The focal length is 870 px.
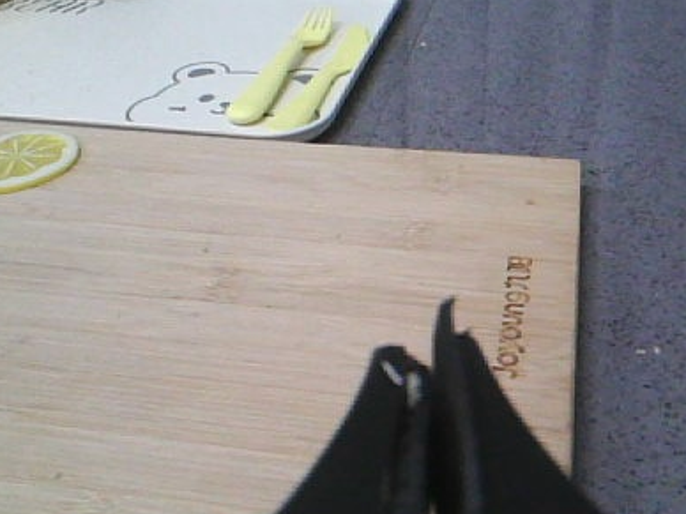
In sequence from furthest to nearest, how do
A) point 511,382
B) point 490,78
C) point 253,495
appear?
1. point 490,78
2. point 511,382
3. point 253,495

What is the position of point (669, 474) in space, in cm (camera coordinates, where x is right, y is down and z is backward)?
(10.7, 7.1, -28.8)

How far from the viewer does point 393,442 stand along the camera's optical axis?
89 mm

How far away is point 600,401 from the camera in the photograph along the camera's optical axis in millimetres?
315

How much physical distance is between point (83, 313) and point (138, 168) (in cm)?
10.8

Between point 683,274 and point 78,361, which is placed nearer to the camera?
point 78,361

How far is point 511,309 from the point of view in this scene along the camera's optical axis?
335mm

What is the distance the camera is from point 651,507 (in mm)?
279

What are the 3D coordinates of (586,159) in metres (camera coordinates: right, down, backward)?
(0.129, -0.051, -0.451)

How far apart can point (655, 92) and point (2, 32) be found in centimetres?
45.0

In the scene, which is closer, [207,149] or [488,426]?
[488,426]

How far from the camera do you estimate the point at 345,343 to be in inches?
12.94

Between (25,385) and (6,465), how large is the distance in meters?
0.035

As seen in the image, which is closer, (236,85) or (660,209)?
(660,209)

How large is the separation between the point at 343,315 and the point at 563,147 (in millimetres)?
188

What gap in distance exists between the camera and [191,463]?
0.955 feet

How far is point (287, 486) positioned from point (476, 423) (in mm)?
199

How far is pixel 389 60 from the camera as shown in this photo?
0.568 metres

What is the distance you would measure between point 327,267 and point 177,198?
93 mm

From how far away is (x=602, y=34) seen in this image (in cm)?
58.6

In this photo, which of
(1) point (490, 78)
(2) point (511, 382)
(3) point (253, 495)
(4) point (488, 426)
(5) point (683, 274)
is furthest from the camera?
(1) point (490, 78)

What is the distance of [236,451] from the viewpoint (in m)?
0.293

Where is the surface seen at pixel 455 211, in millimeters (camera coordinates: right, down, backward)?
(51, -21, -391)
